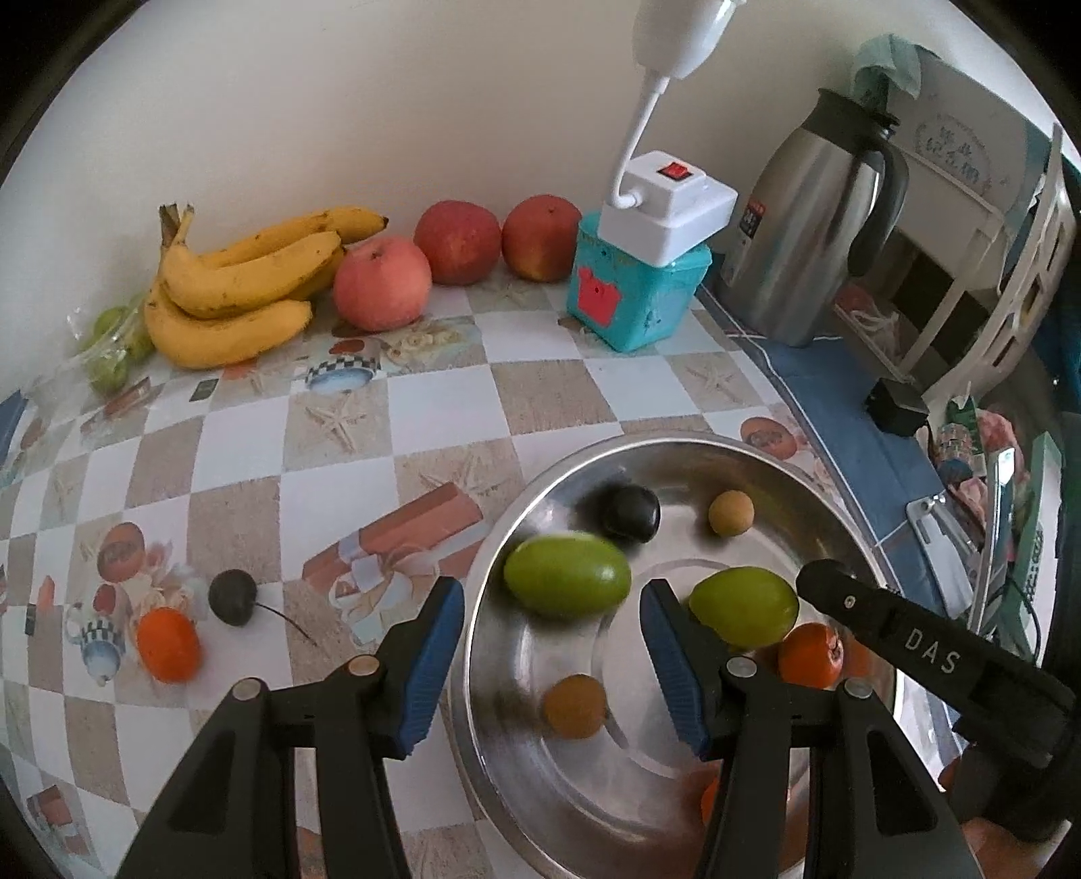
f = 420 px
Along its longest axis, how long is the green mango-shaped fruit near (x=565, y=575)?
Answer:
5.1 cm
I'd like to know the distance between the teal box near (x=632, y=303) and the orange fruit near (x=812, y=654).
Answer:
23.4 cm
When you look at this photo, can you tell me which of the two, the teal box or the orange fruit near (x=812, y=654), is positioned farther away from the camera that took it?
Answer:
the teal box
